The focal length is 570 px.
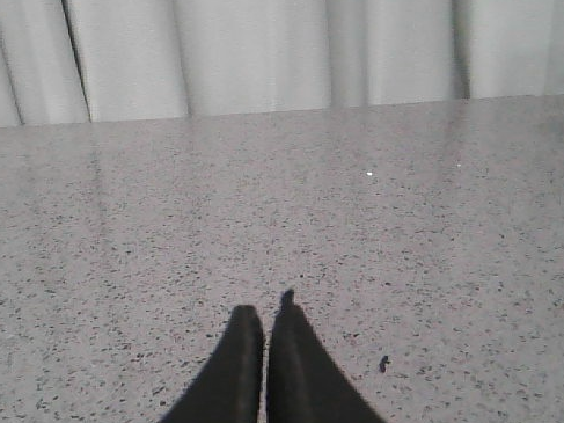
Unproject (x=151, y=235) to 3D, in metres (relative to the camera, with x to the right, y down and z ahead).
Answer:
(-0.084, 0.016, 0.365)

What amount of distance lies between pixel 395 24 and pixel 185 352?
1.498 ft

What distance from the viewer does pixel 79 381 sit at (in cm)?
24.6

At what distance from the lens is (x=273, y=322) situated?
103 mm

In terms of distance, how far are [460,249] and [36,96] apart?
0.48 meters

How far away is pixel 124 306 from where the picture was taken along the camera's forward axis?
0.969 ft

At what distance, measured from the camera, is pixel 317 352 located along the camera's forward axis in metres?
0.09

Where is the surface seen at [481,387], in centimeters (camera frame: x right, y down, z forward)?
(7.9, 7.0, 23.5)

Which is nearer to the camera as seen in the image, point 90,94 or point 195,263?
point 195,263

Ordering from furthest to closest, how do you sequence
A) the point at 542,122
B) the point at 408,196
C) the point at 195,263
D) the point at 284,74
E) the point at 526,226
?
the point at 284,74 → the point at 542,122 → the point at 408,196 → the point at 526,226 → the point at 195,263

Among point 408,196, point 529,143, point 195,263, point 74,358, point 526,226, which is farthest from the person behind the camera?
point 529,143

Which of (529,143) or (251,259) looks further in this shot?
(529,143)

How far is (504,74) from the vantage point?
2.089 feet

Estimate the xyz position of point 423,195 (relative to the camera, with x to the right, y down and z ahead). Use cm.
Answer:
(10.0, -1.2, 40.6)

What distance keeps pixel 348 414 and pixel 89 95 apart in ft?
1.94

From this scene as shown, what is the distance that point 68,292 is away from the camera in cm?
31.0

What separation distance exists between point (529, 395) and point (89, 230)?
27.4 cm

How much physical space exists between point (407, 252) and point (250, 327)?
246 mm

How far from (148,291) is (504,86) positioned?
1.634ft

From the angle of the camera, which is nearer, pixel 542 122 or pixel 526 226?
pixel 526 226

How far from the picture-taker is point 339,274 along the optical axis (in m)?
0.32

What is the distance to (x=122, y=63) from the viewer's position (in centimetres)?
59.3

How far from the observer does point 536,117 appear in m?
0.56
